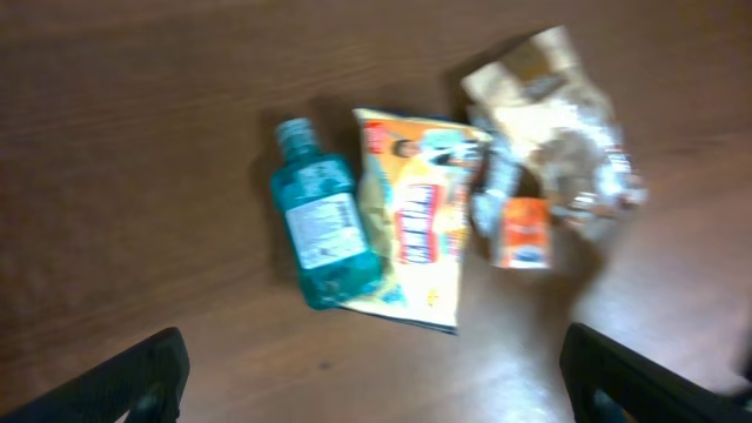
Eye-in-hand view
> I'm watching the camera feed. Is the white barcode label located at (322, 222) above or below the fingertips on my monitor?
Above
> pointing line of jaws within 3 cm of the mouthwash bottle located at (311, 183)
No
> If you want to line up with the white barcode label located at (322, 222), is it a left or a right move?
Left
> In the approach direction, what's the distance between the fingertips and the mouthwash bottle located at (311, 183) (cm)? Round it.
25 cm
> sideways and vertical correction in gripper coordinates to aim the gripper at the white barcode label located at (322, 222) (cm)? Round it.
5 cm left, 9 cm down
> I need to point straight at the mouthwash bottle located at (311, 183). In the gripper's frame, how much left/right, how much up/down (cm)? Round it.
6 cm left, 6 cm down
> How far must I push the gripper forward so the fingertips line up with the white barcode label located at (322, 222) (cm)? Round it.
24 cm
